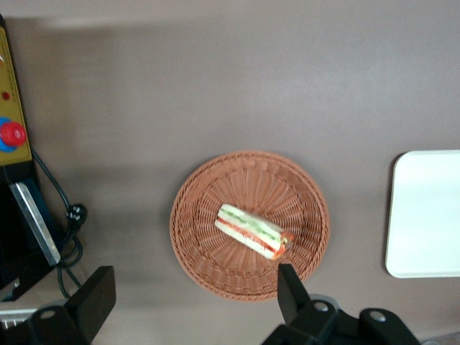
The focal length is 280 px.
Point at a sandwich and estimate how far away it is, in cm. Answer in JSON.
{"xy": [254, 231], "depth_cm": 47.0}
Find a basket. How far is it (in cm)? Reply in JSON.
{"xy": [208, 187], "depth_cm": 54.1}
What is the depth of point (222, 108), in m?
0.526
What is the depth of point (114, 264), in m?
0.592
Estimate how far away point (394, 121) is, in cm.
52.9
